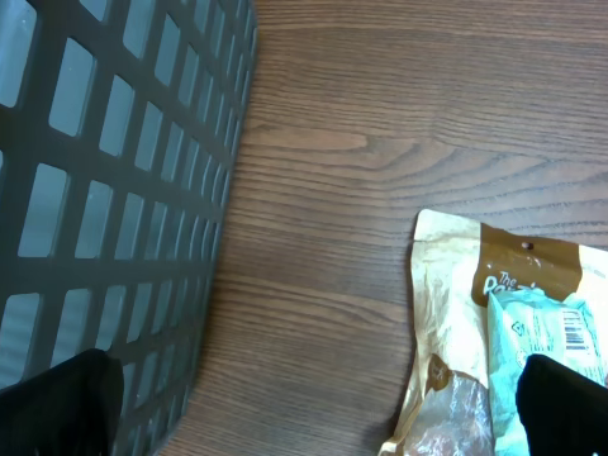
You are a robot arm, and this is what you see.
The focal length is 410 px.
Operator: What direction, left or right, puts the gripper in line with the tan snack bag at (x=475, y=260)? Return JSON.
Robot: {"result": "right"}
Operator: how far forward along the gripper's pointing direction is the snack pouch at (x=540, y=324) relative to the finger tips
(in mm) Return JSON.
Robot: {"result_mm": 125}
Operator: Which direction and how far sideways to align the fingertips with the snack pouch at (x=540, y=324)? (in mm) Return JSON. Count left as positive.
Robot: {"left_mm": -138}
